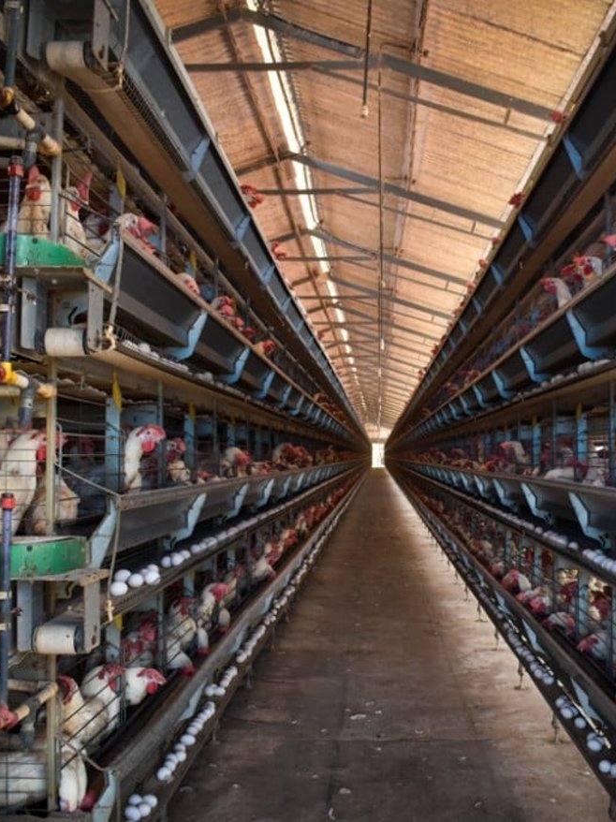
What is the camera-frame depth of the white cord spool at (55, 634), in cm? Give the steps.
Edge pixels: (33, 636), (84, 636)
Actual size across the view ≈ 16.1 cm
Size in pixels = 84 − 33 = 51 px
Focal length ≈ 670 px
Distance = focal length × actual size / size in pixels = 670 × 16.1 / 51 = 211.5 cm
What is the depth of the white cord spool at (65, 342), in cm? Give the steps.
Edge pixels: (43, 341), (85, 341)
Actual size across the view ≈ 13.9 cm
Size in pixels = 85 − 43 = 42 px
Distance = focal length × actual size / size in pixels = 670 × 13.9 / 42 = 221.7 cm
